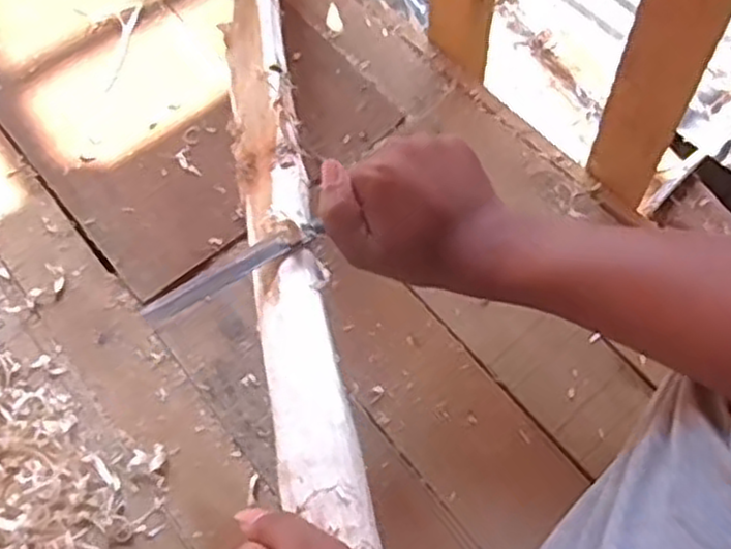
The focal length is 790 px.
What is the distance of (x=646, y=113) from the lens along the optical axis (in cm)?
57.2

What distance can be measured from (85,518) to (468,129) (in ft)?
1.404

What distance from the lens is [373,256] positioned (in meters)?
0.451

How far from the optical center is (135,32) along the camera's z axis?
29.54 inches

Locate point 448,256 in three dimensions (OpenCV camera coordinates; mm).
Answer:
(47, -10, 449)

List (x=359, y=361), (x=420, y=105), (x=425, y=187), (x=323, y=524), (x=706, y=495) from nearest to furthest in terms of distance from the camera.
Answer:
(x=323, y=524) → (x=706, y=495) → (x=425, y=187) → (x=359, y=361) → (x=420, y=105)

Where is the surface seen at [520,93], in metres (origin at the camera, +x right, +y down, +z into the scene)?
(0.257, -0.300, 1.296)

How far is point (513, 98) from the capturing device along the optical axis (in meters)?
1.302

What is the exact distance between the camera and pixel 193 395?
1.965 ft

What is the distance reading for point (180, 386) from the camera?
0.602m

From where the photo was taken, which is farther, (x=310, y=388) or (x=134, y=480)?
(x=134, y=480)

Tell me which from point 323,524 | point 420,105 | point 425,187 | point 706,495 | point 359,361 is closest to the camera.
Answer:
point 323,524

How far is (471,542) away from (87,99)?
0.503 meters

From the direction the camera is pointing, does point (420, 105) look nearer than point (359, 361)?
No

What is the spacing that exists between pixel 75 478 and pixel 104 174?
0.252 meters

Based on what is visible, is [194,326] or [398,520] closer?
[398,520]

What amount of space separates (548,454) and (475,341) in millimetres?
98

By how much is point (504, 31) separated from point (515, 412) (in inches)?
34.72

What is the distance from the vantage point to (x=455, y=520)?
0.550 metres

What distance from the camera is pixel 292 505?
0.371 m

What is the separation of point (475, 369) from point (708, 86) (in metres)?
0.966

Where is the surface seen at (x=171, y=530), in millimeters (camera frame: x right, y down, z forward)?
(-134, 176, 555)

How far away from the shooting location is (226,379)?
0.601m
